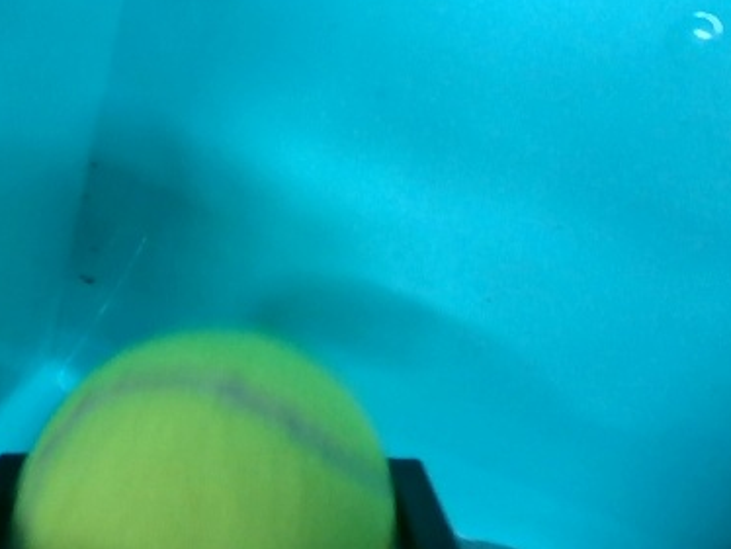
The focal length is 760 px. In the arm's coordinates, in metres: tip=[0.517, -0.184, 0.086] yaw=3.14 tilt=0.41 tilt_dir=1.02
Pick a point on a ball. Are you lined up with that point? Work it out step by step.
Ball: at (206, 505)
Going straight down, the gripper lands at: (264, 347)
Offset right in the picture ≈ 0.005 m (measured parallel to the ground, though from here the point appears left of the landing spot)
Offset up in the picture ≈ 0.020 m (measured parallel to the ground, though from here the point appears below the landing spot)
Picture right, in the arm's axes = (cos(yaw), sin(yaw)) = (cos(3.14), sin(3.14)) = (-1.000, 0.002)
Picture up, in the arm's axes = (-sin(yaw), cos(yaw)) = (-0.002, -1.000)
Move = offset right × picture right + offset up × picture up = 0.005 × (-1.000, 0.002) + 0.020 × (-0.002, -1.000) = (-0.005, -0.020) m
Goal = tip + move = (0.517, -0.184) + (-0.005, -0.020) = (0.512, -0.204) m
Distance to move = √((-0.005)² + (-0.020)²) = 0.021 m
Lined up (within 0.02 m)? 0.021 ≥ 0.02, so no
